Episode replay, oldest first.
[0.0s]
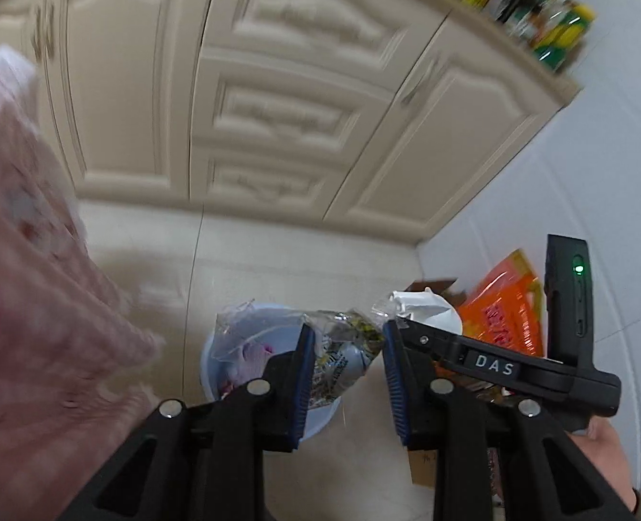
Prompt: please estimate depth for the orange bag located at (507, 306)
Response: 0.602 m.

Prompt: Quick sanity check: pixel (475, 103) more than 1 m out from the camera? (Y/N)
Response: N.

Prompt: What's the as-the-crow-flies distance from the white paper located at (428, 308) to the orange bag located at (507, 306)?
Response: 0.557 m.

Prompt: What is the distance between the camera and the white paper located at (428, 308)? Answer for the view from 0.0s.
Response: 0.197 m.

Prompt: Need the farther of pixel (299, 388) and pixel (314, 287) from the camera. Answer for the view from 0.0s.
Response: Pixel (314, 287).

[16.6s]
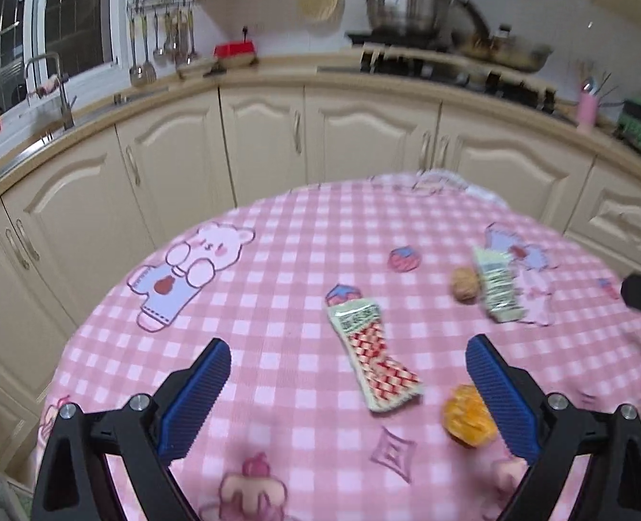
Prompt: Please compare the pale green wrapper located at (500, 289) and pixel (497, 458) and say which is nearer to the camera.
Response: Pixel (497, 458).

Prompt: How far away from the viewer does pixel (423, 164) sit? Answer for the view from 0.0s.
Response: 0.706 m.

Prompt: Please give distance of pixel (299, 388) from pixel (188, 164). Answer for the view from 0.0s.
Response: 0.718 m.

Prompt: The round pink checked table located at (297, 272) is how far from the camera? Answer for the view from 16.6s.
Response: 0.232 m.

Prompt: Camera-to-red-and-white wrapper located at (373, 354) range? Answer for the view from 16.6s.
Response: 0.170 m.

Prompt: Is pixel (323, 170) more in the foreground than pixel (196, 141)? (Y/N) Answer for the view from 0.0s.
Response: N.

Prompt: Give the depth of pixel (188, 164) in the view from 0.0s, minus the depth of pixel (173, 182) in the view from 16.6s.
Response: -0.283 m.

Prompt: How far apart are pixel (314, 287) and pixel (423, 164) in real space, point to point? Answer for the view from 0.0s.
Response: 0.471 m.

